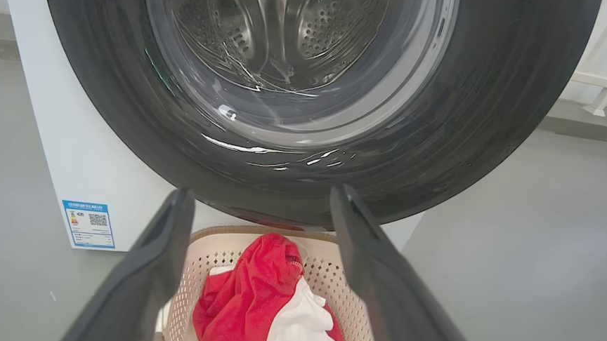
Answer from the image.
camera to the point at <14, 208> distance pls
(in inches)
Around 22.0 inches.
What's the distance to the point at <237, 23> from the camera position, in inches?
Around 16.5 inches.
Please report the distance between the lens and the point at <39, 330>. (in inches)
Around 17.3 inches.
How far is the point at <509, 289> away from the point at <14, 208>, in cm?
Around 107.2 centimetres.
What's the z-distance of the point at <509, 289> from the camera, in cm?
Around 84.6 centimetres.
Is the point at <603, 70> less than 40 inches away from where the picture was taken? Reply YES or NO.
NO.
